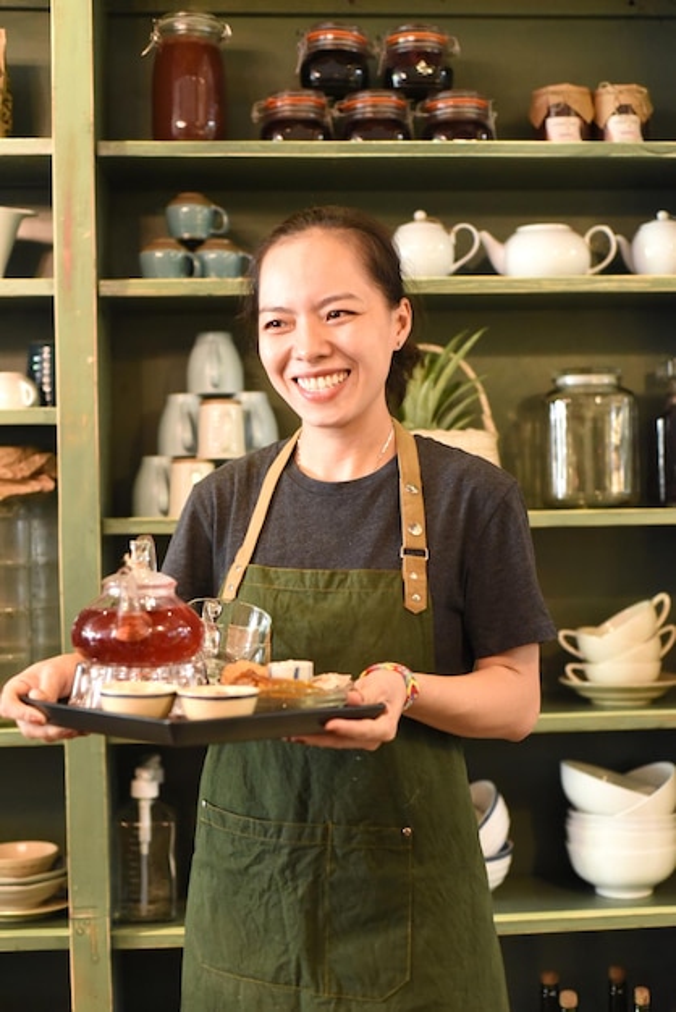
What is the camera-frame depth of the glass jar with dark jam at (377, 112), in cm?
263.1
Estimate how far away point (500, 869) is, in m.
2.691
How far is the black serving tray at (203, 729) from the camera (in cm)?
124.9
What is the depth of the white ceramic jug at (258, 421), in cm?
268.6
